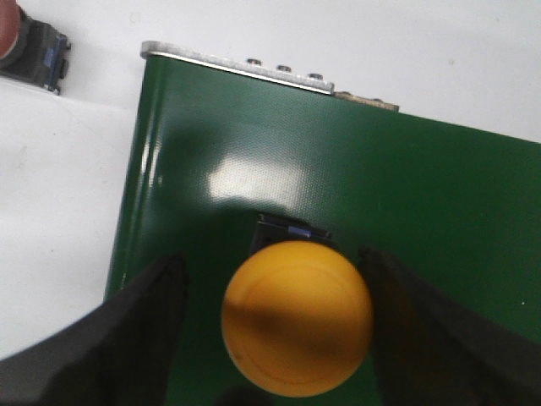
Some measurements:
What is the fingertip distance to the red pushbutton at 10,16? 14.0 centimetres.
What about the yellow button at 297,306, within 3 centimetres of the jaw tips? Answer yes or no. Yes.
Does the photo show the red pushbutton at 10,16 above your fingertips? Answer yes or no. Yes.
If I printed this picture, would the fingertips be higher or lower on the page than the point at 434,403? Higher.
